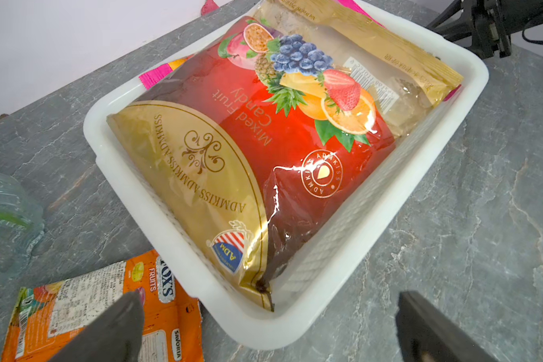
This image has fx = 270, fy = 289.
- Pushed sideways the long way to the frame's border, which border does the orange candy bag at <54, 310> hit, right or left?
- right
- After a pan to centre the orange candy bag at <54, 310> that stops halfway, on which side of centre does the orange candy bag at <54, 310> remain, right or left?
- left
